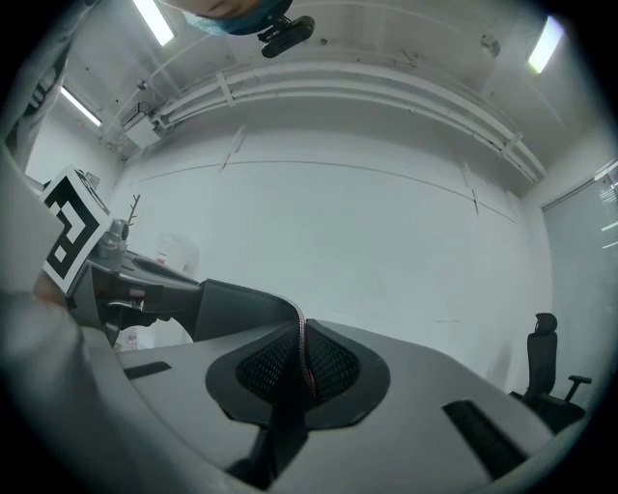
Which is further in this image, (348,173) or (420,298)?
(348,173)

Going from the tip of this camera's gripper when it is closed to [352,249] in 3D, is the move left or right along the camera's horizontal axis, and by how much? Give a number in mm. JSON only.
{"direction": "right", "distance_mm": 288}

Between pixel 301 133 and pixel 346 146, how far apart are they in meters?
0.446

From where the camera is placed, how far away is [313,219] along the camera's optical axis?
3.169ft

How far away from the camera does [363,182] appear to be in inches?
39.19

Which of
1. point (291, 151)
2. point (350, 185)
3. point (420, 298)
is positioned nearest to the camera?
point (420, 298)

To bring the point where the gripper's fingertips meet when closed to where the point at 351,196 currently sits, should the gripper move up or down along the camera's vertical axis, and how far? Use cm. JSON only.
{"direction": "up", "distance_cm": 41.3}

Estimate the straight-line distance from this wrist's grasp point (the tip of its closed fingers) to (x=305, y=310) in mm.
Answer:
808

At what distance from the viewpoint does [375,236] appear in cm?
90.1

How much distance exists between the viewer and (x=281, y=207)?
100.8 centimetres

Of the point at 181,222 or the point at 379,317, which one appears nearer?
the point at 379,317

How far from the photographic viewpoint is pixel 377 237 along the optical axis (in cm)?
89.8

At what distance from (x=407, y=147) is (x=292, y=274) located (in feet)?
4.961

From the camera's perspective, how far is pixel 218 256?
3.203 feet

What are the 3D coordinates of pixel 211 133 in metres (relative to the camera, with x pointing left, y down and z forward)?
(1.217, -1.434, 1.363)

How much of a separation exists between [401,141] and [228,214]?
168.8 centimetres

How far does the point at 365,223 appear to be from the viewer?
927 mm

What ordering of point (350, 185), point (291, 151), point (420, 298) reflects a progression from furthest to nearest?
point (291, 151) > point (350, 185) > point (420, 298)

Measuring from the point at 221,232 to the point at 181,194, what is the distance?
2.597ft

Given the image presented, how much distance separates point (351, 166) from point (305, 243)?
28.13 inches

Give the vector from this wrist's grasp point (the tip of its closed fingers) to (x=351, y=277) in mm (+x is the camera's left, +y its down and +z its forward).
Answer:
(-267, 133, 755)

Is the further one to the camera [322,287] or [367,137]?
[367,137]

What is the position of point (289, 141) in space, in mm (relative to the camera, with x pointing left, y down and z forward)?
(176, -973, 1164)

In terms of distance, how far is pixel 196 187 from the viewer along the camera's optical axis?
1.160 m

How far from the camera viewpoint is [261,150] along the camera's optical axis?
1.172 meters

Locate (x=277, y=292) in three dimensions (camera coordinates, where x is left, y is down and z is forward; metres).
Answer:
(0.193, 0.288, 0.883)

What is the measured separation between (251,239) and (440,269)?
1337 millimetres
